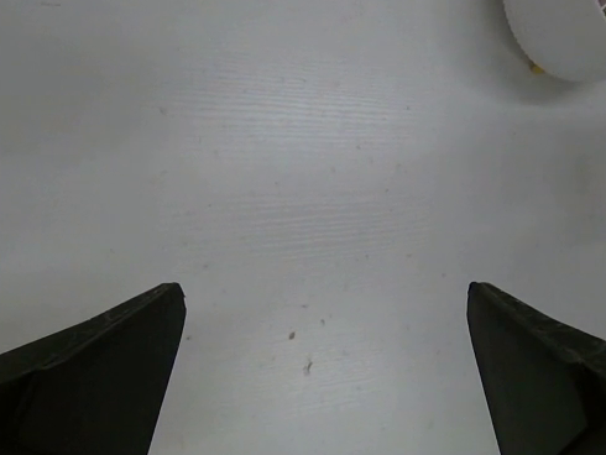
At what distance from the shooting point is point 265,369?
34.2 cm

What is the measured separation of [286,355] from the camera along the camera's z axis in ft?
1.13

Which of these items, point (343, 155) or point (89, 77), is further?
point (343, 155)

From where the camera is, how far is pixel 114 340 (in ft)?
0.36

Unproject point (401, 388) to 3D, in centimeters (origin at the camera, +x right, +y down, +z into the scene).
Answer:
(7.8, 12.7, 37.3)

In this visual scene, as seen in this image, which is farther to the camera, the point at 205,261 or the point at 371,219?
the point at 371,219

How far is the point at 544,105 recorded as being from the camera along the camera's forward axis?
0.40 m

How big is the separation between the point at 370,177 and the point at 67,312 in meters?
0.22

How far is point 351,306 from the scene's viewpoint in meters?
0.36

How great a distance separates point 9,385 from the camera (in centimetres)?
7.7

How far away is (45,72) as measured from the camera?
29.5cm

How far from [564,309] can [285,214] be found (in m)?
0.27

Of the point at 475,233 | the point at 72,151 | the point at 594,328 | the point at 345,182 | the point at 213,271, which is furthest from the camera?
the point at 594,328

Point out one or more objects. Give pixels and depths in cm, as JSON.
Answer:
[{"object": "dish", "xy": [559, 24], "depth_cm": 31.9}]

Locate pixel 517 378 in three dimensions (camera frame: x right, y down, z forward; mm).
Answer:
(48, 34, 104)

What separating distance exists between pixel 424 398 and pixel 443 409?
22 mm

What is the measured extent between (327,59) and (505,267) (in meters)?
0.22

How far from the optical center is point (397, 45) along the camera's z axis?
35.5cm
